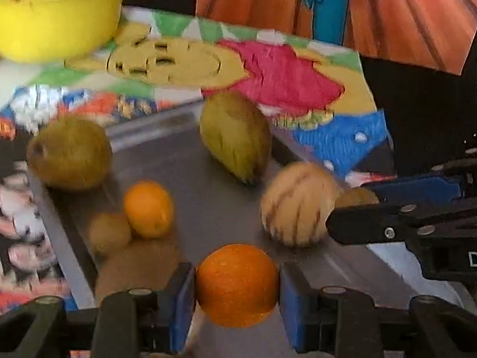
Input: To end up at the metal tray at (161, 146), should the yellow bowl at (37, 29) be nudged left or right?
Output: right
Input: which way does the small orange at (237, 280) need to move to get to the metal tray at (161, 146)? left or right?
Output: left
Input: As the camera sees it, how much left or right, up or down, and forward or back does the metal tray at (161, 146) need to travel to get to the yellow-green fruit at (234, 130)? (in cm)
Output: right: 6.1 centimeters / up: 0.8 centimeters / back: 4.4 centimeters
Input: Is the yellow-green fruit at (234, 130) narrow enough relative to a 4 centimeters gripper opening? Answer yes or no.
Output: no
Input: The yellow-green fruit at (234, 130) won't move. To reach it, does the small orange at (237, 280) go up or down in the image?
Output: up
